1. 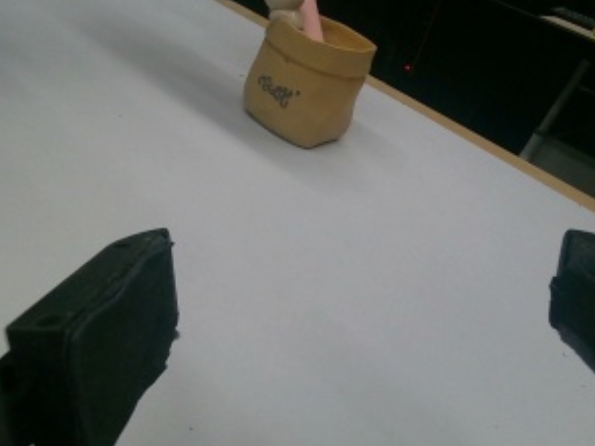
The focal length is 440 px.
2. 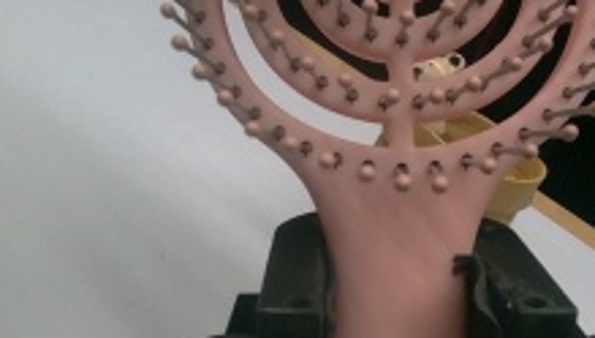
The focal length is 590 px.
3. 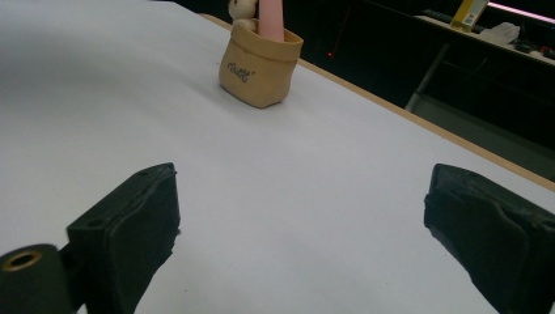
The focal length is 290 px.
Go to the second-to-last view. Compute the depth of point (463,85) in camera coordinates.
It's about 86 millimetres away.

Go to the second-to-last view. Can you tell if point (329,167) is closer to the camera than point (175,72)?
yes

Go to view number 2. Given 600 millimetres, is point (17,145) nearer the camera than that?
yes

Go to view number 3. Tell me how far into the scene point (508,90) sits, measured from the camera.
Roughly 1376 millimetres from the viewpoint.

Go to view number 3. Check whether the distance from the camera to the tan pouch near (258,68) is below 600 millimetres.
yes

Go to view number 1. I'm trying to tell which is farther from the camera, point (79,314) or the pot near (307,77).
Probably the pot near (307,77).

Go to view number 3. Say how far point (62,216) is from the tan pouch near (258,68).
That's roughly 213 millimetres.

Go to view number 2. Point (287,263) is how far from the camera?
I'd say 86 millimetres.

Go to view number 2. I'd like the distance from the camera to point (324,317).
The camera is 75 millimetres from point (324,317).

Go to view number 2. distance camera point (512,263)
Its depth is about 83 millimetres.

